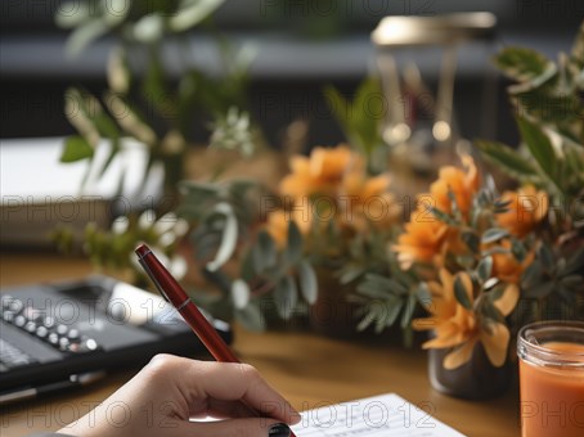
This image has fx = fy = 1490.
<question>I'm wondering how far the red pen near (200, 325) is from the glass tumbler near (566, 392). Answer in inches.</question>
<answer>8.3</answer>
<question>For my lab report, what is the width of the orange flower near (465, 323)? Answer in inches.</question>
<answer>2.5</answer>
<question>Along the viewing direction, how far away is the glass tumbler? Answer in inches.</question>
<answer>32.4</answer>
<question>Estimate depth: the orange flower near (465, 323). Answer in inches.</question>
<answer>35.0</answer>
